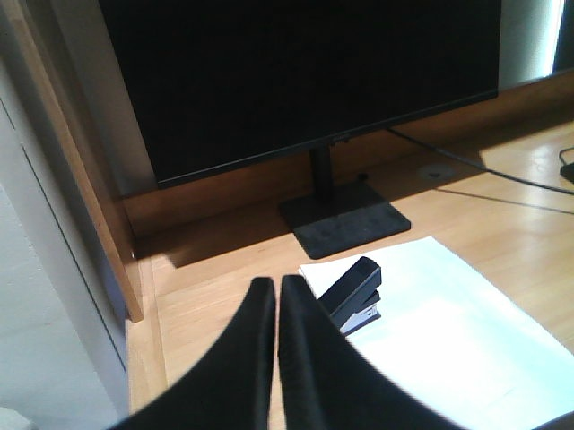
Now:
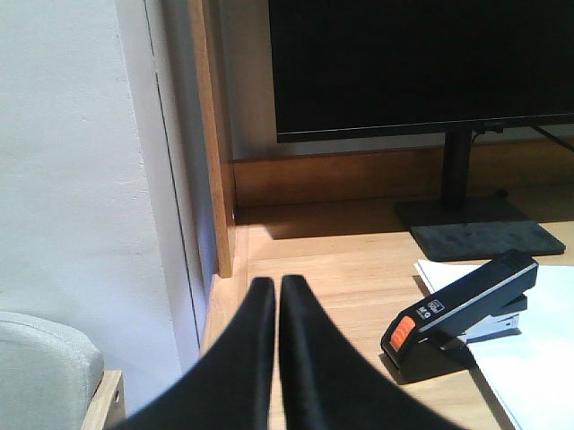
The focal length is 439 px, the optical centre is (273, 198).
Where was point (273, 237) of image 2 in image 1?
[176, 266]
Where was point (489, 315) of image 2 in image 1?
[354, 313]
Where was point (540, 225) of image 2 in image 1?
[392, 204]
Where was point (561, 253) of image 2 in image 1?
[408, 228]
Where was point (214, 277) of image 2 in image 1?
[127, 322]
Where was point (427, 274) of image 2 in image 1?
[309, 279]
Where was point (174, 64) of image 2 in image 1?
[37, 122]
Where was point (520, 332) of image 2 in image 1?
[380, 316]
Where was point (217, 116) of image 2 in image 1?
[95, 183]
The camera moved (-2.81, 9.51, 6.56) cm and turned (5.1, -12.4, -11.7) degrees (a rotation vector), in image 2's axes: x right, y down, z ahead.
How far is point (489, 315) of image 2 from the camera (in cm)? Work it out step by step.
Same point in image 1: (354, 313)
Lens distortion: small
With the camera's turn undone = (354, 313) rotated by (-5.1, 12.4, 11.7) degrees = (429, 390)
Parallax in y = 390 - 315 = 75 px
Pixels from centre = 390 - 198 = 192 px
Depth = (focal length * move down - pixels from centre * move ahead) / parallax = (439 * 9.51 - 192 * 6.56) / 75 = (4174.89 - 1259.52) / 75 = 2915.37 / 75 = 38.9 cm
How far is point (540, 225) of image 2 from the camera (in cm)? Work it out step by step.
Same point in image 1: (392, 204)
Lens distortion: small
With the camera's turn undone = (392, 204) rotated by (-5.1, 12.4, 11.7) degrees = (495, 282)
Parallax in y = 282 - 225 = 57 px
Pixels from centre = 282 - 198 = 84 px
Depth = (focal length * move down - pixels from centre * move ahead) / parallax = (439 * 9.51 - 84 * 6.56) / 57 = (4174.89 - 551.04) / 57 = 3623.85 / 57 = 63.6 cm
